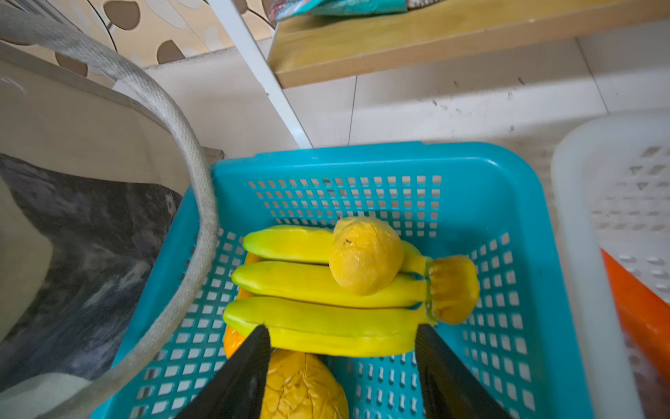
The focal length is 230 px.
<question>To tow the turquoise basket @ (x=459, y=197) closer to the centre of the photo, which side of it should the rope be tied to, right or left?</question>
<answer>left</answer>
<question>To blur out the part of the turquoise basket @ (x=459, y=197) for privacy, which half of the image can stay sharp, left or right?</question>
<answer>left</answer>
